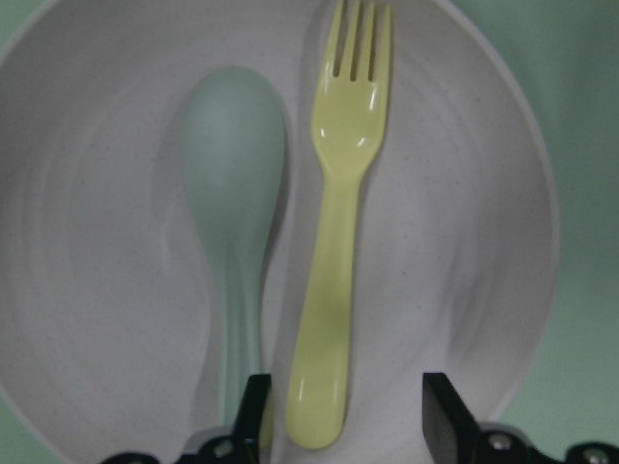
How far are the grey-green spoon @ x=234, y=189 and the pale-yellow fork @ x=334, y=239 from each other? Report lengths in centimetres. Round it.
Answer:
Looks like 4 centimetres.
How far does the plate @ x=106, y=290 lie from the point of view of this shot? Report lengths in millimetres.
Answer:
About 178 millimetres.
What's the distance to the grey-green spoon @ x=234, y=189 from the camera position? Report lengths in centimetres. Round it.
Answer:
It's 17 centimetres away.
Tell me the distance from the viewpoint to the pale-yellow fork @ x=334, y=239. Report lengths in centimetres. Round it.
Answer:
Looks like 17 centimetres.
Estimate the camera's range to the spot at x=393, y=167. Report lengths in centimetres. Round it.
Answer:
Somewhere near 17 centimetres.
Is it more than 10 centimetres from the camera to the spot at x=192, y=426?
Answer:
yes
